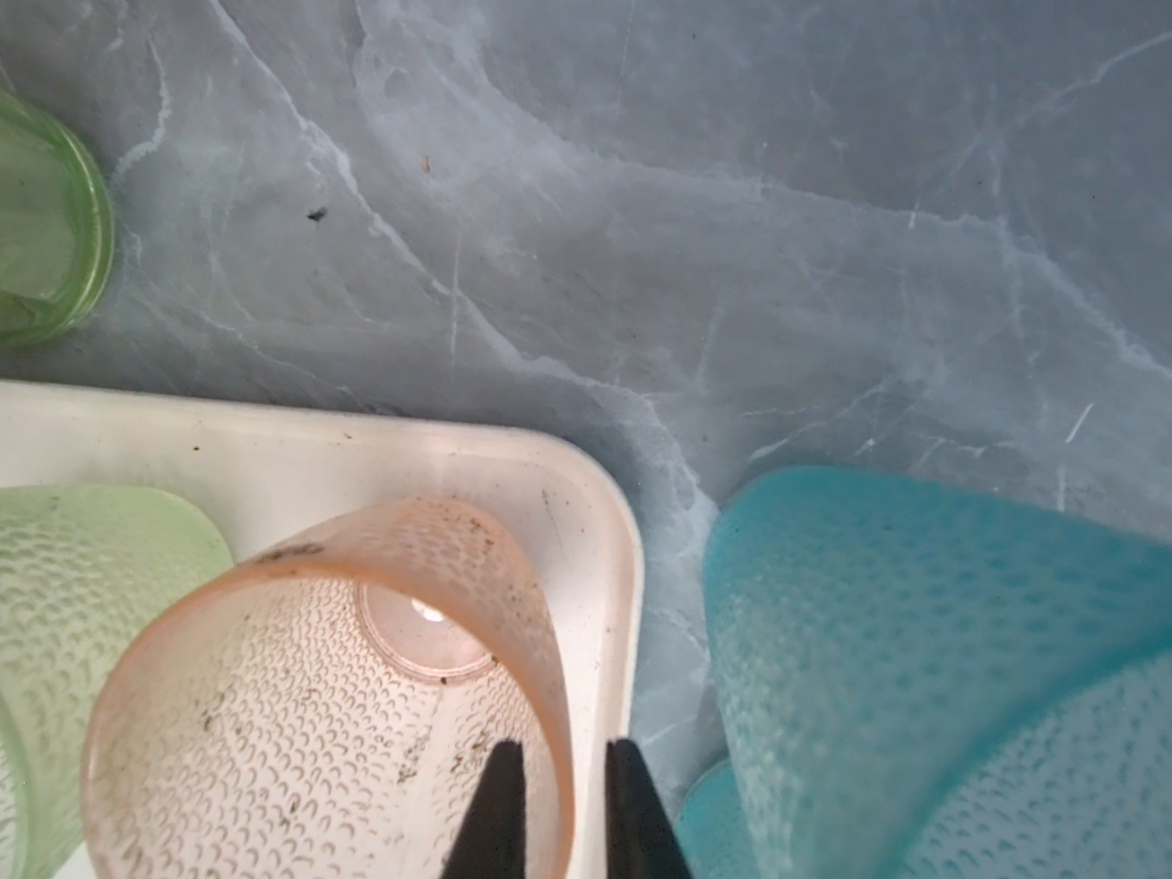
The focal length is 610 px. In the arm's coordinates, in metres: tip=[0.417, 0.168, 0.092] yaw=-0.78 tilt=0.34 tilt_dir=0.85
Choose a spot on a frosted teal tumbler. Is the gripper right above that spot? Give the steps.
Frosted teal tumbler: pixel (992, 643)
Spot straight below the gripper: (567, 772)
Offset right in the picture ~ 0.044 m
Offset up in the picture ~ 0.034 m
Picture right, in the arm's axes = (cos(yaw), sin(yaw)) = (cos(-0.78), sin(-0.78)) = (0.711, -0.703)
Picture up, in the arm's axes = (-sin(yaw), cos(yaw)) = (0.703, 0.711)
Move = offset right * picture right + offset up * picture up = 0.044 * (0.711, -0.703) + 0.034 * (0.703, 0.711) = (0.055, -0.007) m
Target = tip + move = (0.417, 0.168) + (0.055, -0.007) = (0.472, 0.161) m
Distance to move = sqrt(0.055**2 + (-0.007)**2) = 0.055 m
Lined up (within 0.02 m)? 0.055 >= 0.02, so no
